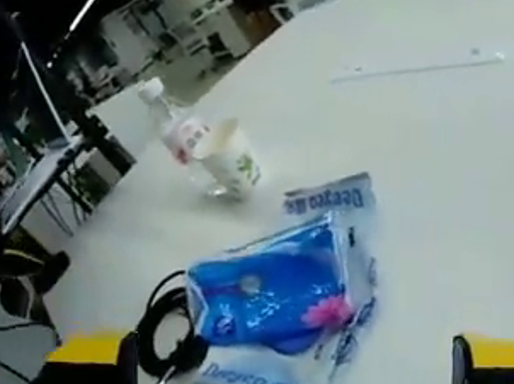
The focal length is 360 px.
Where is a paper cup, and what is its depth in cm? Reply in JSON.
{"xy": [223, 150], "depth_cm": 39.6}
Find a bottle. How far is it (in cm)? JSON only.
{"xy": [181, 128], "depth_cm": 42.7}
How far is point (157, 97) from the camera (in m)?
0.413
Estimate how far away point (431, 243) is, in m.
0.262
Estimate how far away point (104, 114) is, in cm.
209.4
